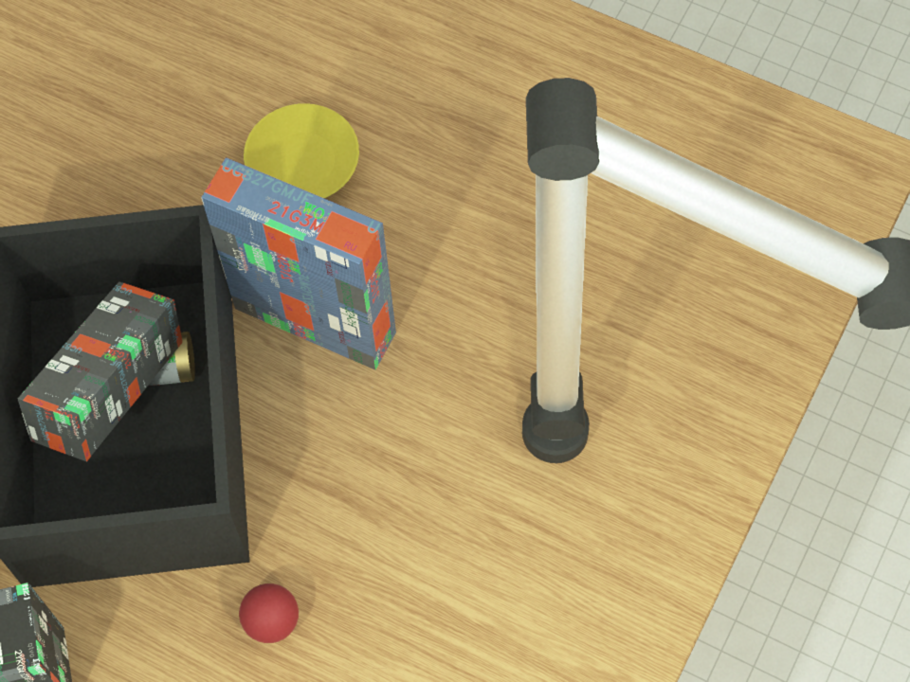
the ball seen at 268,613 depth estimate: 6.5 feet.
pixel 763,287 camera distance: 7.3 feet.
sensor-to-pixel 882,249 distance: 5.3 feet.
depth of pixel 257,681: 6.6 feet.
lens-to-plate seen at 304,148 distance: 7.6 feet.
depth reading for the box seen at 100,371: 6.6 feet.
